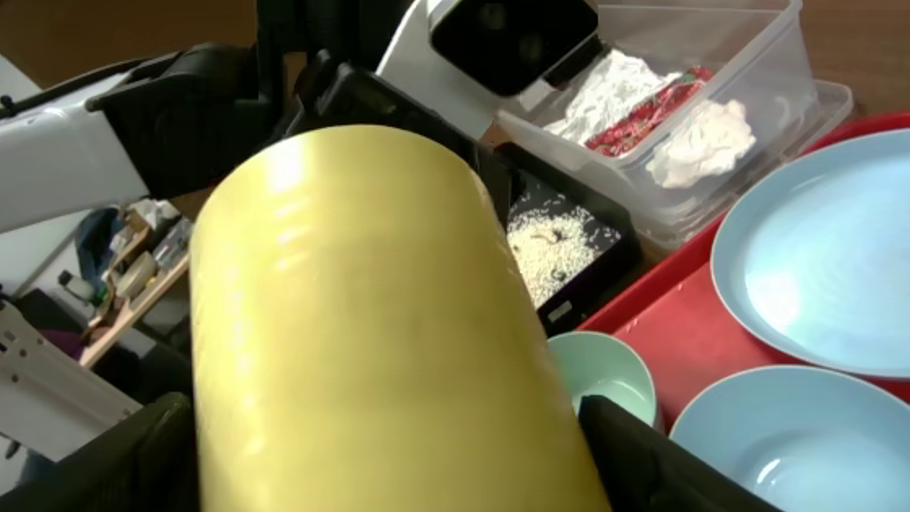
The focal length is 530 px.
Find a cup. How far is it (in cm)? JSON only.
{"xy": [376, 309], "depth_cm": 7.9}
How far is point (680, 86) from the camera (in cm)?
53.2
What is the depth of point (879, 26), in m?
0.442
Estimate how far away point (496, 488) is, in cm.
6.7
